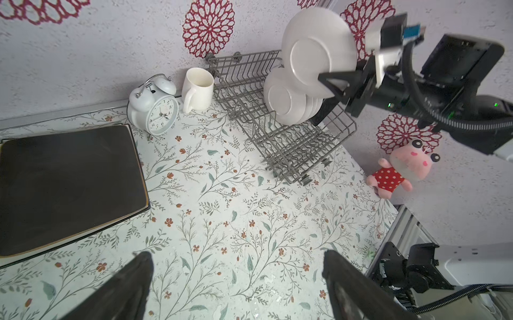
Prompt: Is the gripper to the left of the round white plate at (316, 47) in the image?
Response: Yes

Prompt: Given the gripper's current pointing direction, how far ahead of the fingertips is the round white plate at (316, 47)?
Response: 33.6 centimeters or so.

